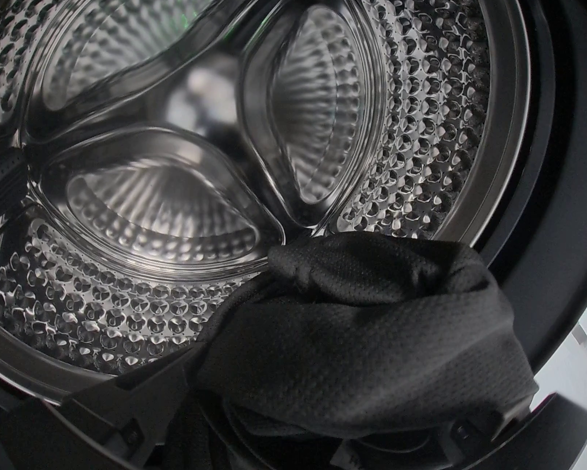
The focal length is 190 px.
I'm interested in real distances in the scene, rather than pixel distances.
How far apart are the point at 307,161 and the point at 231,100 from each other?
134 millimetres

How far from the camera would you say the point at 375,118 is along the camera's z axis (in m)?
0.25

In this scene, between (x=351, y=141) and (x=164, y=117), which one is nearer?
(x=164, y=117)

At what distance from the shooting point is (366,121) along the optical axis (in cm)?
26.3

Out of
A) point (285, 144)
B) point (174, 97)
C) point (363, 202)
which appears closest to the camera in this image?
point (174, 97)

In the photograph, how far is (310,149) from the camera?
10.48 inches

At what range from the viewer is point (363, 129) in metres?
0.27

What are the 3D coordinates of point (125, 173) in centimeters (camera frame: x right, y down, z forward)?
(-20.4, -7.8, 17.9)

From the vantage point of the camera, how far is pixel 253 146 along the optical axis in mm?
221

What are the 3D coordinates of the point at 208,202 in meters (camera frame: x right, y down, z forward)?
(-0.114, -0.045, 0.242)

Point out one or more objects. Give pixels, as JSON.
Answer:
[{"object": "drum", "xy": [394, 115]}]

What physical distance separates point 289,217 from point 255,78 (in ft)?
0.65

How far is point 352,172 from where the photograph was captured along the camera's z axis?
306 mm

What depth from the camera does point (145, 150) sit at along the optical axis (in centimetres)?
17.5

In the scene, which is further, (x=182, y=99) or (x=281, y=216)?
(x=281, y=216)

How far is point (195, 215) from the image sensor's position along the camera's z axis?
244mm

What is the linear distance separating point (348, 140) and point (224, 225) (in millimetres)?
233

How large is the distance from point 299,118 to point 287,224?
0.519 feet
